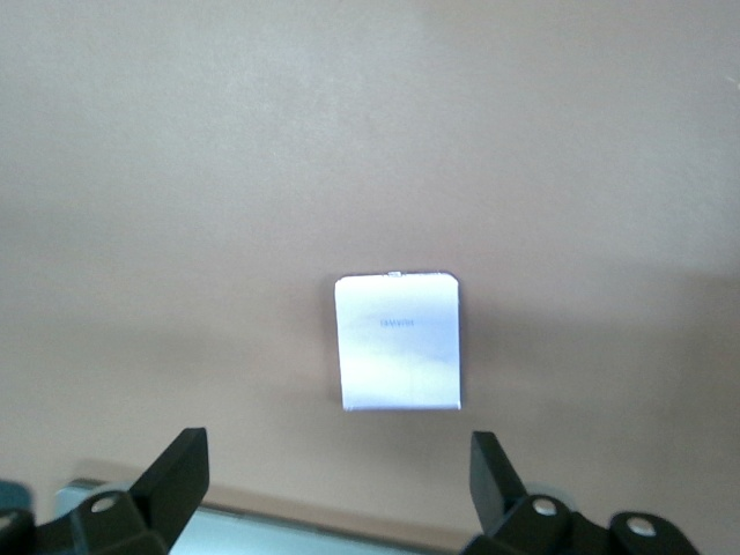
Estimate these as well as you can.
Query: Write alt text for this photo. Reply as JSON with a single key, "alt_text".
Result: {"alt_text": "A pale, squarish device with rounded top corners lies on a plain beige-grey surface, with black gripper fingers at the lower edge of the view."}
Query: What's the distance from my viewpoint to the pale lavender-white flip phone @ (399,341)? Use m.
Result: ~0.270m
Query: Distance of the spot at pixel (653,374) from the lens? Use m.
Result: ~0.284m
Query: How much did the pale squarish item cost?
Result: Can't tell from the photo.
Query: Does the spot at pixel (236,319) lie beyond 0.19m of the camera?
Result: yes
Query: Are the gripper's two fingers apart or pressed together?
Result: The gripper's two fingers are apart.
